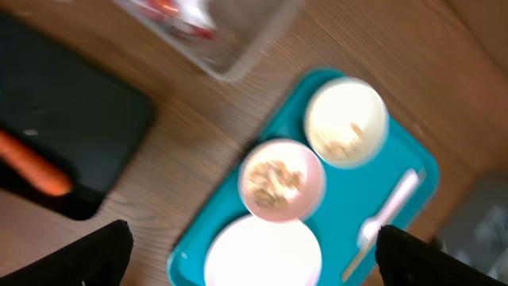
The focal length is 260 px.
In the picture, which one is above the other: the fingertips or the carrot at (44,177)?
the carrot at (44,177)

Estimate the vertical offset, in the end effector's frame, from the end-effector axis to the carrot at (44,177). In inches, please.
down by 4.3

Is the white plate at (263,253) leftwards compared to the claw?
no

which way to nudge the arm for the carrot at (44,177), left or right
left

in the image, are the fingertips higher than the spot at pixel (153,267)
yes

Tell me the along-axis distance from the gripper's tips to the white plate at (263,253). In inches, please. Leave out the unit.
9.0

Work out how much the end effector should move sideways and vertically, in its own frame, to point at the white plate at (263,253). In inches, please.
right by 0.6 / down by 10.7

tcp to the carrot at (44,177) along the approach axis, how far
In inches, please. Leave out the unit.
8.0

